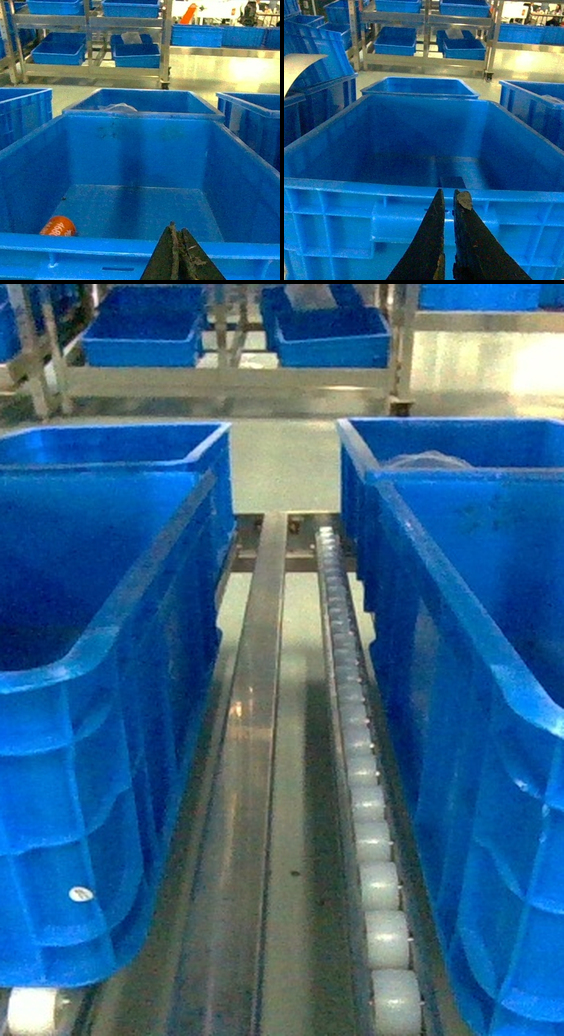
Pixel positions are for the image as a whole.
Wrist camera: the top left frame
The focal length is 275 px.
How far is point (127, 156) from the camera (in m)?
0.58
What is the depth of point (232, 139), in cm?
42.7
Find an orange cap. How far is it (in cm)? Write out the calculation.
Location: (59, 226)
Endpoints: (45, 225), (74, 225)
Span in the image = 74 - 45 = 29 px
Physical span ≈ 4.4 cm
Depth = focal length × physical span / span in the image = 275 × 4.4 / 29 = 41.7 cm
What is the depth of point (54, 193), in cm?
50.3
